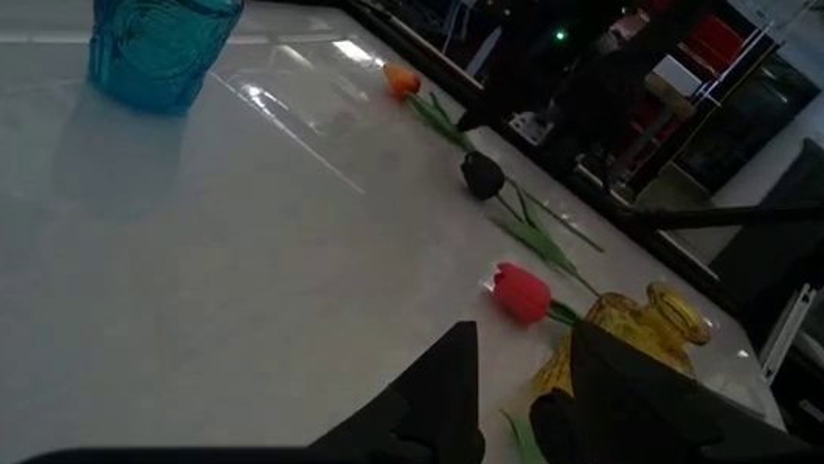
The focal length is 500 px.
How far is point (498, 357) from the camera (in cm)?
33.1
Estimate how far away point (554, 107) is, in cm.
70.3
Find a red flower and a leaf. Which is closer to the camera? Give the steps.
Red flower: pixel (523, 295), depth ≈ 36.5 cm
Leaf: pixel (523, 232), depth ≈ 49.3 cm
Compare the depths: 36.5 < 49.3
Closer to the camera: red flower
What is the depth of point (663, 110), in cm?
317.1
